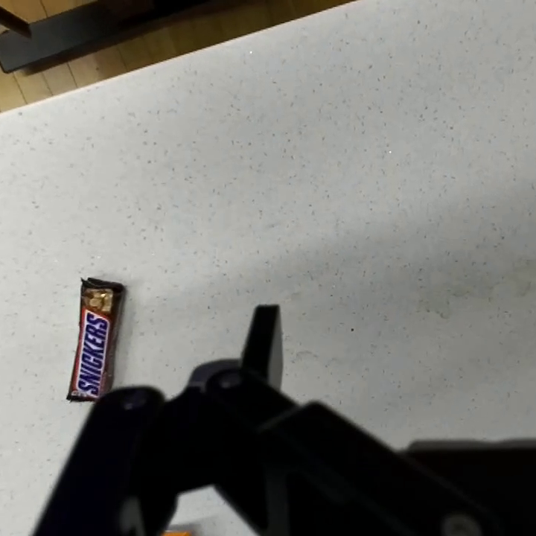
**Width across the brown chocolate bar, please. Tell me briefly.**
Probably around 31 mm.

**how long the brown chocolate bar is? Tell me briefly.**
110 mm, roughly.

